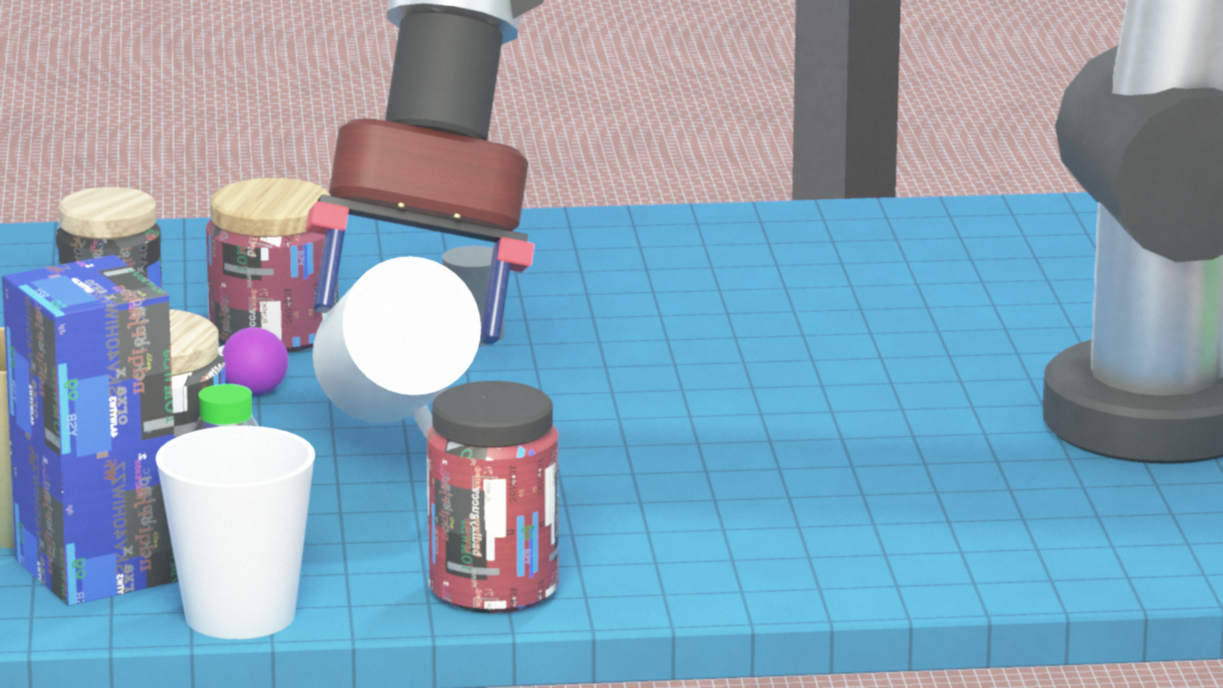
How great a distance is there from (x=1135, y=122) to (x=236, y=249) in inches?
23.34

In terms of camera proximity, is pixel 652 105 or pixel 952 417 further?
pixel 652 105

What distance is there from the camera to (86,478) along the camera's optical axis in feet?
8.278

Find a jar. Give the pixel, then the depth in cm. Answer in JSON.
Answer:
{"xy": [493, 497], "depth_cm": 250.4}

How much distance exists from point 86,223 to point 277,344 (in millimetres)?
142

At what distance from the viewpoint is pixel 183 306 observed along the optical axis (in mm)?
2993

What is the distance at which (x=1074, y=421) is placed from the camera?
9.047ft

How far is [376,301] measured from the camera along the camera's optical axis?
8.575ft

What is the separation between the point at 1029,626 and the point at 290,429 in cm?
51.6

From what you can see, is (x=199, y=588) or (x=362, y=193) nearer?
(x=199, y=588)

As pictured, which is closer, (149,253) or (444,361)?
(444,361)

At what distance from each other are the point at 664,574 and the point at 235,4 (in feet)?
10.620

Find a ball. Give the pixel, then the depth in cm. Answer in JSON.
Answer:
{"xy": [255, 360], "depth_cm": 281.9}

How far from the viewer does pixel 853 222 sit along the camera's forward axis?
10.342ft

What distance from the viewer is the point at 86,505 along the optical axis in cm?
252.9

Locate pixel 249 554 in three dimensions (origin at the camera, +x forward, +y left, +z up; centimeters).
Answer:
(247.9, 19.9, -11.6)

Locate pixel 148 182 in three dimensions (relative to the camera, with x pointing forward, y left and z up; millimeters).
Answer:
(5090, 523, 183)

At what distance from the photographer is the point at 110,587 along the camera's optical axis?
2553 millimetres

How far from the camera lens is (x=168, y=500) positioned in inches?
97.87
